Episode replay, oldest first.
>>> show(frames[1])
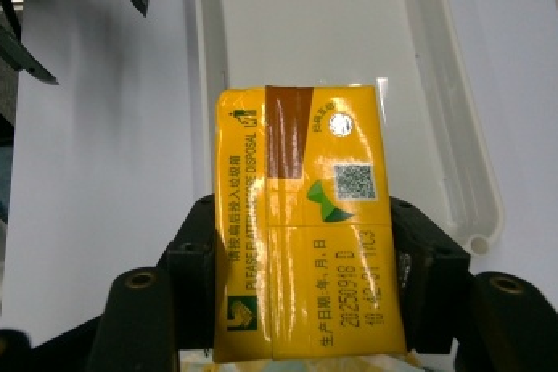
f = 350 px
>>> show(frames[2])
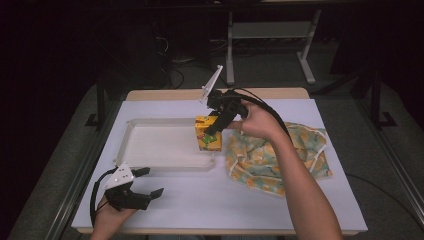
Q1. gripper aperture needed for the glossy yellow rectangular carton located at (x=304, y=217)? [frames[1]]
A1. Around 3.9 centimetres, I'd say.

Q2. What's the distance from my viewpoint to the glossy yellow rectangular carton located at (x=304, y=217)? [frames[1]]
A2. 7.9 centimetres from the camera.

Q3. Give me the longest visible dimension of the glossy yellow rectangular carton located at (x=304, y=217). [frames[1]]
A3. I'd put the glossy yellow rectangular carton located at (x=304, y=217) at 6.1 centimetres.

